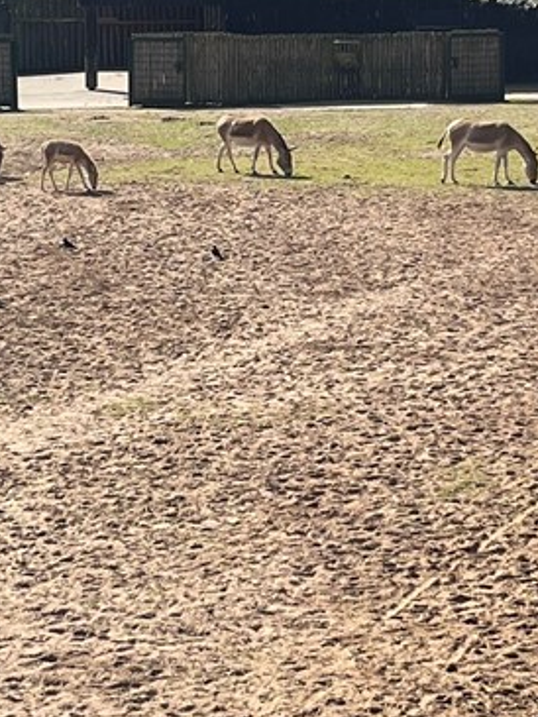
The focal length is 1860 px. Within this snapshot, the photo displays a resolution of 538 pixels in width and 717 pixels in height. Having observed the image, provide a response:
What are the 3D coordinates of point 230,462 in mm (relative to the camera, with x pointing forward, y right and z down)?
(14074, -288, 779)

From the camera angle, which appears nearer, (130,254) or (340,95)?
(130,254)

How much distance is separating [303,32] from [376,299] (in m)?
34.0

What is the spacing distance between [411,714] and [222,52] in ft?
120

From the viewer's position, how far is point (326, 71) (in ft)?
151

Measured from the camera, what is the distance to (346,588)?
37.5 feet

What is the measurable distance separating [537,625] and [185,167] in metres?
21.3

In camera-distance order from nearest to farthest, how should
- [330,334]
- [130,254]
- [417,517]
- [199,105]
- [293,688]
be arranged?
[293,688] → [417,517] → [330,334] → [130,254] → [199,105]

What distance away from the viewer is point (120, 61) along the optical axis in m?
57.3

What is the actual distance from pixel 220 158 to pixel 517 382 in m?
16.0

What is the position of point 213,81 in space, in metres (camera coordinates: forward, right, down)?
(44.96, -1.36, -6.73)

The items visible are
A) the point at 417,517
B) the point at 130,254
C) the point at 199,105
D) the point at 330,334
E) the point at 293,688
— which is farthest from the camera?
the point at 199,105

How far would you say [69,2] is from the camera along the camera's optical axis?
61.8m

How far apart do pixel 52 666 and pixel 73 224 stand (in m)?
15.2

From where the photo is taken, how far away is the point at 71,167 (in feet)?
94.2

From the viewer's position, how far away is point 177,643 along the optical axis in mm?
10560

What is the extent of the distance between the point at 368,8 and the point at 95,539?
138 feet

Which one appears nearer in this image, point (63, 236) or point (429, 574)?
point (429, 574)

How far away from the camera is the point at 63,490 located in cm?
1343

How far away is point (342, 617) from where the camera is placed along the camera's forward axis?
11.0 metres

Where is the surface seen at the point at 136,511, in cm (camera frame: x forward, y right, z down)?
(1291, -91, 105)

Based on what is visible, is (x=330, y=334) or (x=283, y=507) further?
(x=330, y=334)

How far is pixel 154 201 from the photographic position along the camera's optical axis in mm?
27183
